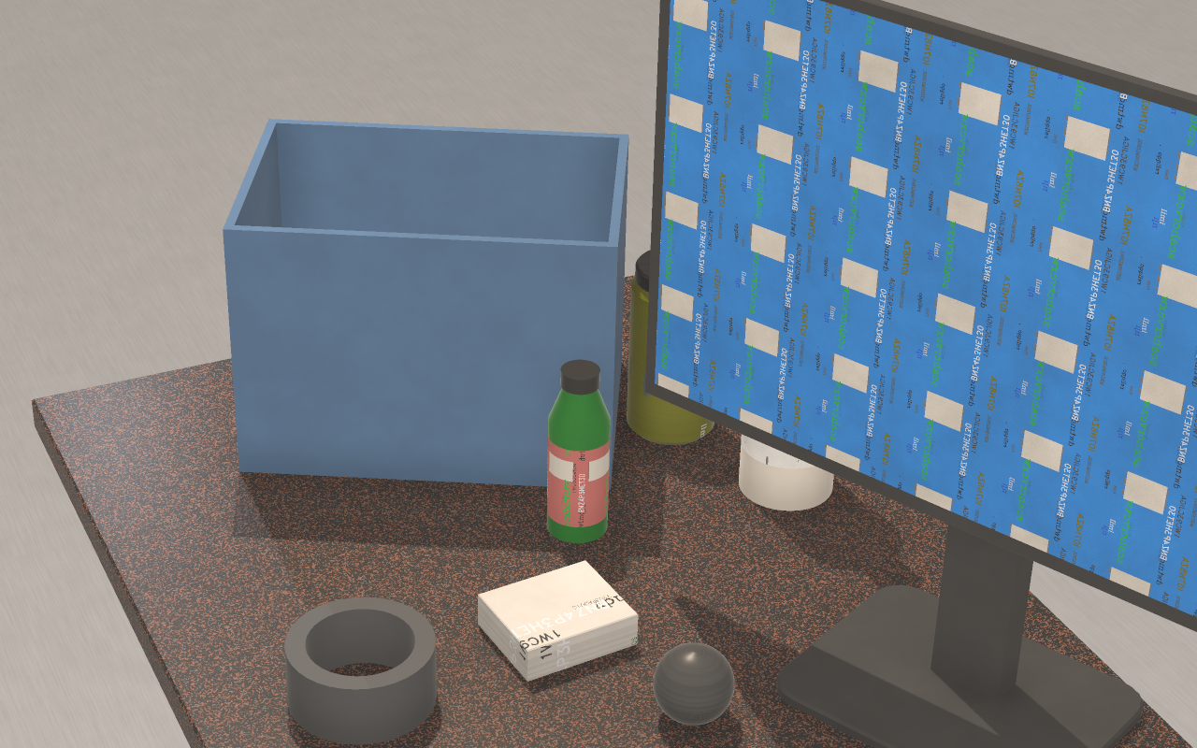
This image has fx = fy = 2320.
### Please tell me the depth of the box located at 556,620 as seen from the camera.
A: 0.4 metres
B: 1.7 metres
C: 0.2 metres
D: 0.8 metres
B: 1.7 metres

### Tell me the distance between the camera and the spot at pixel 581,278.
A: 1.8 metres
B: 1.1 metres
A: 1.8 metres

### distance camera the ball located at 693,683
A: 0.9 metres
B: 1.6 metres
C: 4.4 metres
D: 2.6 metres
B: 1.6 metres

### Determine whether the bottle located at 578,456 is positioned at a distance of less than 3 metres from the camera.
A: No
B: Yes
B: Yes

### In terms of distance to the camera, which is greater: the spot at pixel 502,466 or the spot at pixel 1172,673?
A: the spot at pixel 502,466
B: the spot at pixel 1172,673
B: the spot at pixel 1172,673

